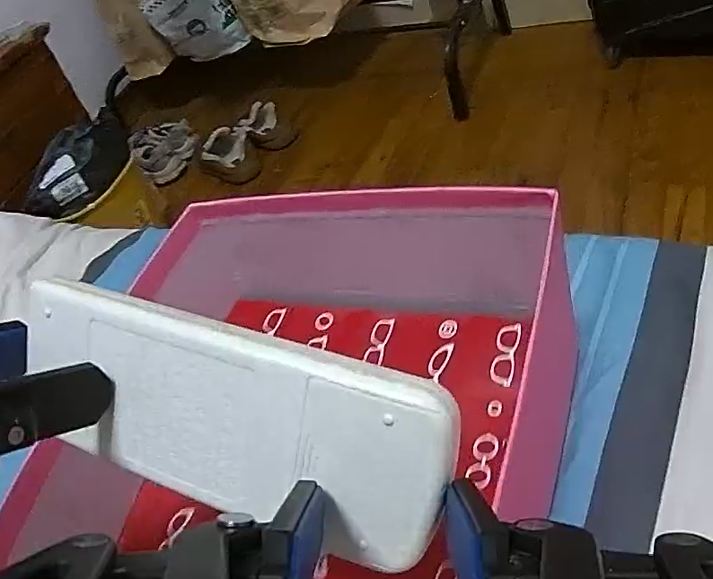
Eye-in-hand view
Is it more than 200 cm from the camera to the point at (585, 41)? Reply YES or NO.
NO.
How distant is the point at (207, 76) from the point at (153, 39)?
35 cm.
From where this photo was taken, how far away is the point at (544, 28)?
154 cm.
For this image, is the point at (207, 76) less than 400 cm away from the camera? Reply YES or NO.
YES.
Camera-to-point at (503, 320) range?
35 cm.
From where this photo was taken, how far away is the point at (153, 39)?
158 cm.
